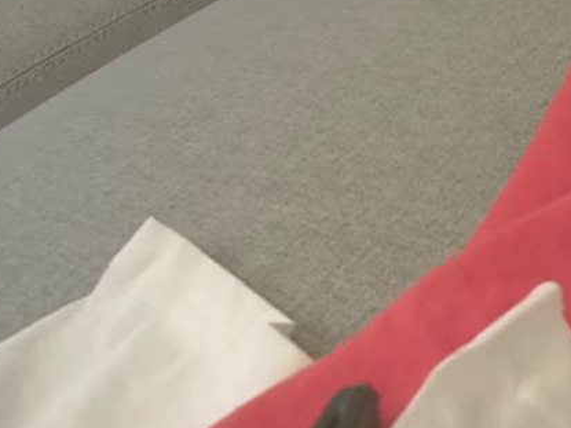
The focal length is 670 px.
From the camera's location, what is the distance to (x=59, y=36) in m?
0.519

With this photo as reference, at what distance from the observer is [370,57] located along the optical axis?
0.907ft

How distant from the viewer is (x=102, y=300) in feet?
0.632

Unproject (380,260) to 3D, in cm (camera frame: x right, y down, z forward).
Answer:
(2.4, 1.2, 18.1)

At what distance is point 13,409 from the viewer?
166 millimetres

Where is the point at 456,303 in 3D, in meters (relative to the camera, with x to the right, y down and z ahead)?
(0.030, 0.016, 0.122)

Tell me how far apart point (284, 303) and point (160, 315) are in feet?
0.096

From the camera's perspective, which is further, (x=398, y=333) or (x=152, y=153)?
(x=152, y=153)

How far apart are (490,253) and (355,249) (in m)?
0.063

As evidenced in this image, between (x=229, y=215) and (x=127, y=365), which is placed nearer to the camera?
(x=127, y=365)

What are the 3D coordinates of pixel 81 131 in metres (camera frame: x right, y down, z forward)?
(-0.073, -0.029, 0.299)

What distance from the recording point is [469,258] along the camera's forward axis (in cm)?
12.9

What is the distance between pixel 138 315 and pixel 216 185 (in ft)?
0.203

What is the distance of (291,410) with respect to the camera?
0.115 metres

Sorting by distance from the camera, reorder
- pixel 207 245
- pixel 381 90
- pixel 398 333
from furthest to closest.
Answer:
pixel 381 90, pixel 207 245, pixel 398 333

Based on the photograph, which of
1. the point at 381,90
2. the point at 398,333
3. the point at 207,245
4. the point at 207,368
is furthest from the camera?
the point at 381,90

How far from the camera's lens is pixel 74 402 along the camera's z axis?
0.163 metres

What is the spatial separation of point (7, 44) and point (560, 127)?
0.418m

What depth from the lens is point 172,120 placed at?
0.920ft

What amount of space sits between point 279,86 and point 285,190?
0.072 metres

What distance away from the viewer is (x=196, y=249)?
0.638 ft

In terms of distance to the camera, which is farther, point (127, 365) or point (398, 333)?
point (127, 365)

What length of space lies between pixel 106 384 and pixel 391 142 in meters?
0.111
